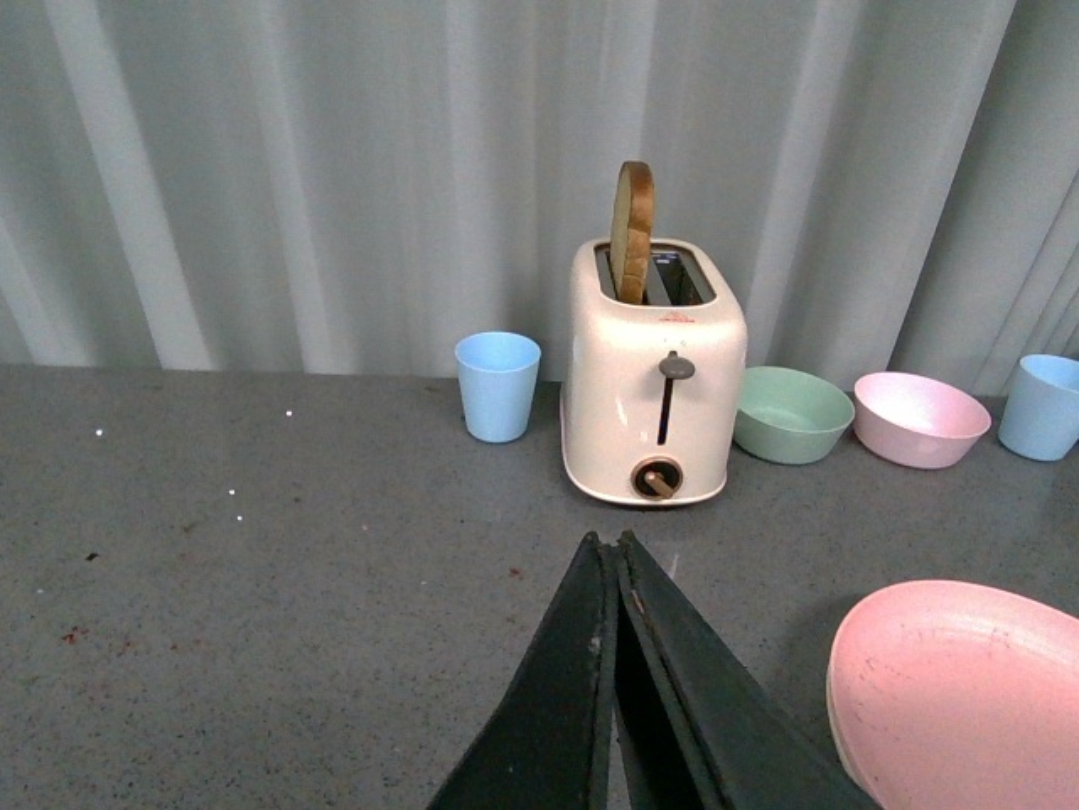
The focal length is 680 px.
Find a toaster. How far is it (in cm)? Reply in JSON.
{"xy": [653, 375], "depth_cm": 47.3}
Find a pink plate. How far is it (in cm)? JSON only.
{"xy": [953, 675], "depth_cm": 41.3}
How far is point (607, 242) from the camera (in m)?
0.64
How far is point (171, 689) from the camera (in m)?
0.39
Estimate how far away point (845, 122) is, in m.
0.62
